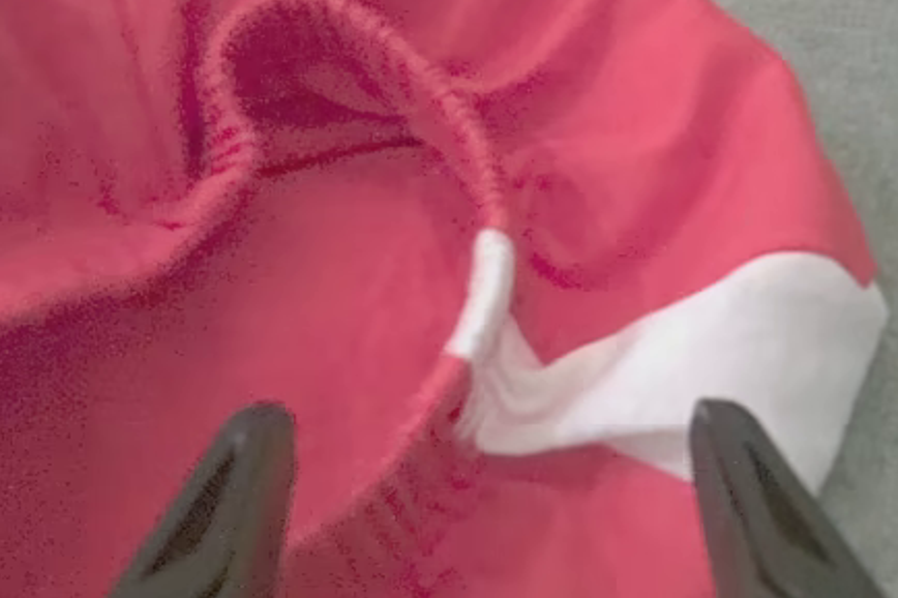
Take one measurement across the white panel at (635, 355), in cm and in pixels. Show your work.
Real span ≈ 5.5 cm
Edge pixels: (452, 339), (866, 377)
Apparent span = sqrt((866 - 452)^2 + (377 - 339)^2) = 416 px
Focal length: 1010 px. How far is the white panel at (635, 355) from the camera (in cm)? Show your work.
Depth = focal length * real span / apparent span = 1010 * 5.5 / 416 = 13.4 cm
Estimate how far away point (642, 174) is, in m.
0.149
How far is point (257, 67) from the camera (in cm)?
15.4
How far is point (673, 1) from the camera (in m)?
0.160
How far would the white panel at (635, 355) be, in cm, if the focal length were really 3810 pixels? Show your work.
Depth = focal length * real span / apparent span = 3810 * 5.5 / 416 = 50.4 cm
